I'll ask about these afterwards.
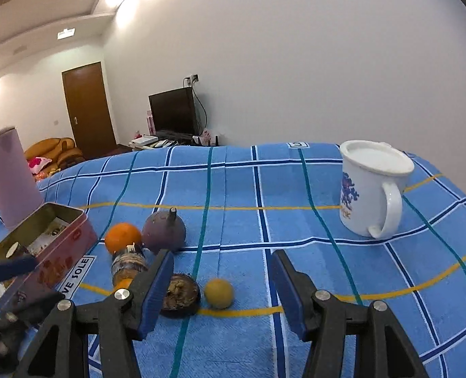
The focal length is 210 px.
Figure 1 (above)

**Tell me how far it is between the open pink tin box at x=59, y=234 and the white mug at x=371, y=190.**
~36.4 centimetres

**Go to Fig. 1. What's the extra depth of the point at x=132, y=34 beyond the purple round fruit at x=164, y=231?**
~183.2 centimetres

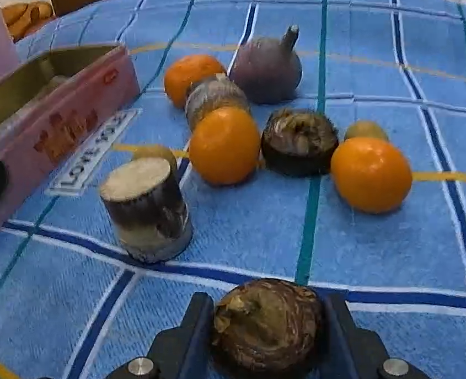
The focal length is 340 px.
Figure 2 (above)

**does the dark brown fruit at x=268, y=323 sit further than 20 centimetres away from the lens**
No

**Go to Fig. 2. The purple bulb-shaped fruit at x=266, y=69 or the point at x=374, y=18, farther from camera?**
The point at x=374, y=18

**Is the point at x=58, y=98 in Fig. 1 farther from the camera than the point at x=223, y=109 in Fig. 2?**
Yes

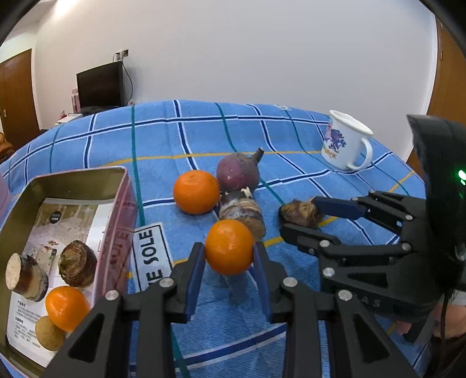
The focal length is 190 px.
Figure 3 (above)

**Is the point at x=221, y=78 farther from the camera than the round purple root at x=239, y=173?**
Yes

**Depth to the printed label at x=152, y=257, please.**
~13.8 centimetres

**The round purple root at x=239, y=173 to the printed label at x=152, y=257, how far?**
~11.6 centimetres

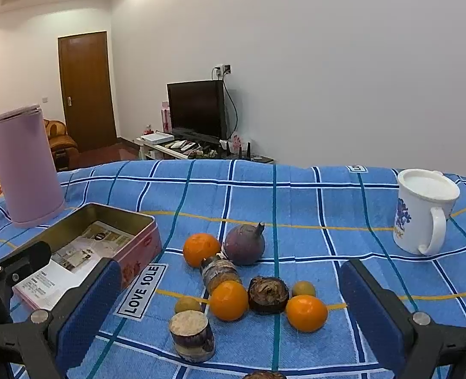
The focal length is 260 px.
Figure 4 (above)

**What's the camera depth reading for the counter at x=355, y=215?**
~39.2 centimetres

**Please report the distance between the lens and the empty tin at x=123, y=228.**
~38.5 centimetres

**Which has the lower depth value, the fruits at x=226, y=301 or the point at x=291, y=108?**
The fruits at x=226, y=301

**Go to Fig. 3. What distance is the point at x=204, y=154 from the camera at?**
~26.5 centimetres

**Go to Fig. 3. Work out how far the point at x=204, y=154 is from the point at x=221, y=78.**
~113.7 centimetres

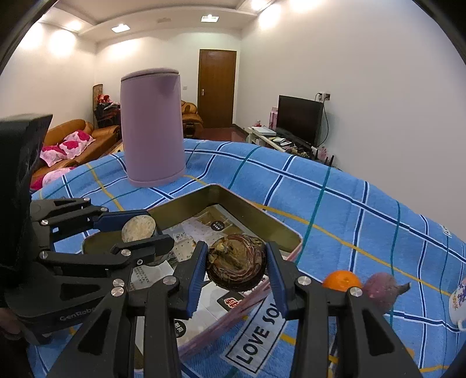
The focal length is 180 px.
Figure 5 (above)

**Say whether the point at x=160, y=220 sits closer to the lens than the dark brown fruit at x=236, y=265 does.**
No

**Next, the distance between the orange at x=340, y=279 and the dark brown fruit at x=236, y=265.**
~12.1 centimetres

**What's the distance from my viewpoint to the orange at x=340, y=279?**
~14.4 centimetres

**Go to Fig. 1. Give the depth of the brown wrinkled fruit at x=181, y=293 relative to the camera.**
~14.9 centimetres

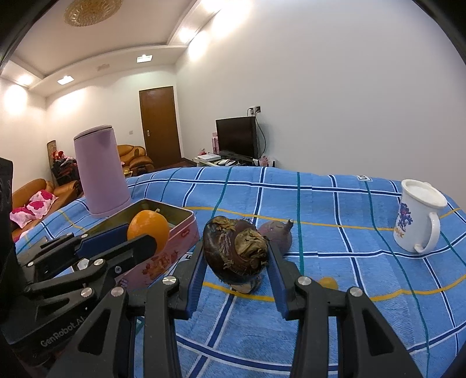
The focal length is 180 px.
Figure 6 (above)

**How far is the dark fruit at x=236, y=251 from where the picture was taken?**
~9.5 centimetres

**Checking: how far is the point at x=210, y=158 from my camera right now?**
~228.5 centimetres

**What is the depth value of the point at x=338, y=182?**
~31.8 centimetres

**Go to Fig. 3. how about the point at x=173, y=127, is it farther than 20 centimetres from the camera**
Yes

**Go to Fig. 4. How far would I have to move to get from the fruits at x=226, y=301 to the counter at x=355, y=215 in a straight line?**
~26.4 centimetres

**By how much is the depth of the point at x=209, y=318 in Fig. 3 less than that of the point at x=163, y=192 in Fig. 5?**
20.8 centimetres

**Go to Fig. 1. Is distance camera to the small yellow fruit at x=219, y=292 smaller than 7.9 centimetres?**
No

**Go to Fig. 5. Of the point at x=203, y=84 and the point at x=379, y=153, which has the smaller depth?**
The point at x=379, y=153

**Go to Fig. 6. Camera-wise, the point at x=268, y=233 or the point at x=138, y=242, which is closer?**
The point at x=138, y=242

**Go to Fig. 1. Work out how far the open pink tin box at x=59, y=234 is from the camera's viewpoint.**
~18.4 centimetres

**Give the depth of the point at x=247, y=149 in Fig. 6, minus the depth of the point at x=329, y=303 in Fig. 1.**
177.9 centimetres

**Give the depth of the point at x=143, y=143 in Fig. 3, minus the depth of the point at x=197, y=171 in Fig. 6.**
-18.8 centimetres

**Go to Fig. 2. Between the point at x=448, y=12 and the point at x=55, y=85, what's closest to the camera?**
The point at x=448, y=12

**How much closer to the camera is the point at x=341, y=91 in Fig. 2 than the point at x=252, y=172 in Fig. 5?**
8.0 centimetres

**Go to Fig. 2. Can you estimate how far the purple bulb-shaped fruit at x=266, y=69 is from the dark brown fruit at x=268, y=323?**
~17.1 centimetres

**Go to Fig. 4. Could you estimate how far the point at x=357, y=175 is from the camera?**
~42.4 centimetres

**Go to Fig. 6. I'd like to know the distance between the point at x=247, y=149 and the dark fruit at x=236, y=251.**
~184.7 centimetres

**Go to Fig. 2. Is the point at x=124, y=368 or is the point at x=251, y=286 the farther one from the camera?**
The point at x=251, y=286

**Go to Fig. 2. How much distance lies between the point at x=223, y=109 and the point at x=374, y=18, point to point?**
~22.9 centimetres

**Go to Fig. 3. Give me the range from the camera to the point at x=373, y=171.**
~32.4 centimetres

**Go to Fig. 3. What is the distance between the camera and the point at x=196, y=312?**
~10.8 centimetres

